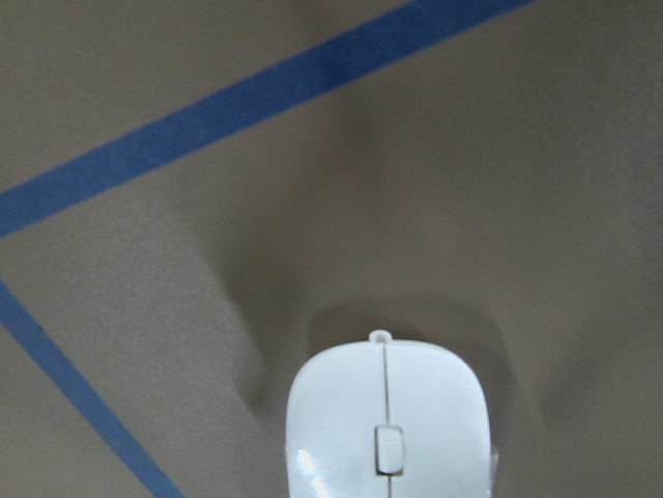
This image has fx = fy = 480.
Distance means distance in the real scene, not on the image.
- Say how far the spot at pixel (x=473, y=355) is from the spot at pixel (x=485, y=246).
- Approx. 3.8 centimetres
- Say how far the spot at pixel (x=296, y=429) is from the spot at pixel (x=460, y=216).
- Approx. 7.8 centimetres
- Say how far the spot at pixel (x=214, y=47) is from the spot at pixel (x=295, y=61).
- Approx. 1.9 centimetres
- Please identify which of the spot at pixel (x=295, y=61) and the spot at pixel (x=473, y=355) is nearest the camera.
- The spot at pixel (x=295, y=61)
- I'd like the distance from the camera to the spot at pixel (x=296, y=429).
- Approx. 14.2 centimetres
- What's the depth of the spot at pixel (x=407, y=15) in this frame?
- Approx. 11.0 centimetres
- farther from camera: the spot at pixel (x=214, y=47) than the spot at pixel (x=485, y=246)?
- No
